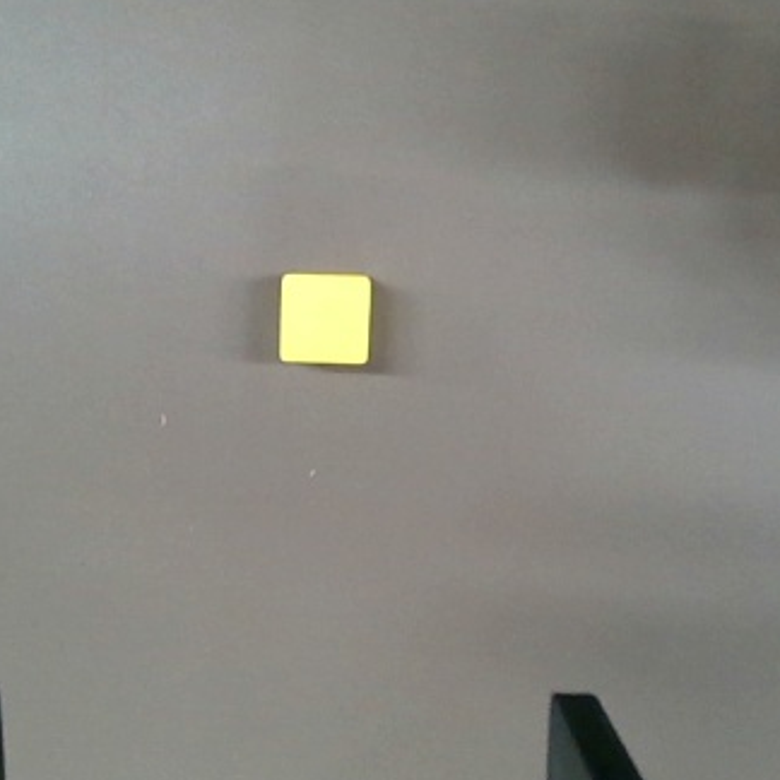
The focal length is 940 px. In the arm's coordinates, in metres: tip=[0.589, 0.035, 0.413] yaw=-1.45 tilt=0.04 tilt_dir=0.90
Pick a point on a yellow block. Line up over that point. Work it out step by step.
Yellow block: pixel (326, 306)
Spot straight below the gripper: (340, 414)
Gap right in the image ~ -0.006 m
Gap up in the image ~ 0.067 m
Image right, in the arm's axes = (cos(yaw), sin(yaw)) = (cos(-1.45), sin(-1.45)) = (0.121, -0.993)
Image up, in the arm's axes = (-sin(yaw), cos(yaw)) = (0.993, 0.121)
Move = gap right * image right + gap up * image up = -0.006 * (0.121, -0.993) + 0.067 * (0.993, 0.121) = (0.066, 0.014) m
New position = tip + move = (0.589, 0.035) + (0.066, 0.014) = (0.655, 0.049) m
Length of the move = sqrt(0.066**2 + 0.014**2) = 0.067 m
Lined up before the move (within 0.02 m)? 0.067 >= 0.02, so no
